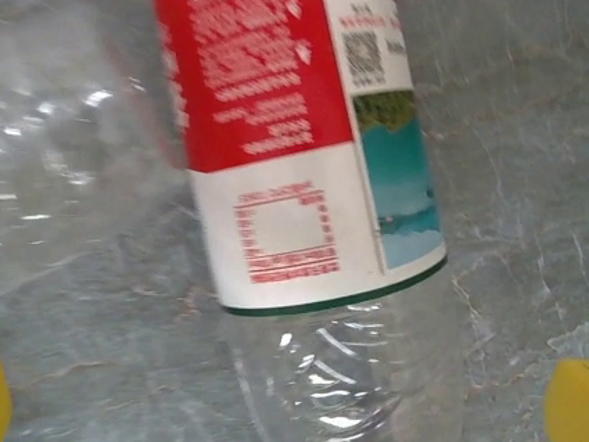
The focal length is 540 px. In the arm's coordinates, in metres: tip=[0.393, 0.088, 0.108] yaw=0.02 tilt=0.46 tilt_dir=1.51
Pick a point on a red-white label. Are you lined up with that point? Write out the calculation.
Red-white label: pixel (284, 51)
Spot straight below the gripper: (271, 325)
Error right in the image ≈ 0.003 m
Error up in the image ≈ 0.065 m
Image right, in the arm's axes = (cos(yaw), sin(yaw)) = (cos(0.02), sin(0.02)) = (1.000, 0.020)
Image up, in the arm's axes = (-sin(yaw), cos(yaw)) = (-0.020, 1.000)
Move = error right × image right + error up × image up = 0.003 × (1.000, 0.020) + 0.065 × (-0.020, 1.000) = (0.002, 0.065) m
Target = tip + move = (0.393, 0.088) + (0.002, 0.065) = (0.395, 0.153) m
Length of the move = √(0.002² + 0.065²) = 0.065 m
Lined up (within 0.02 m)? 0.065 ≥ 0.02, so no
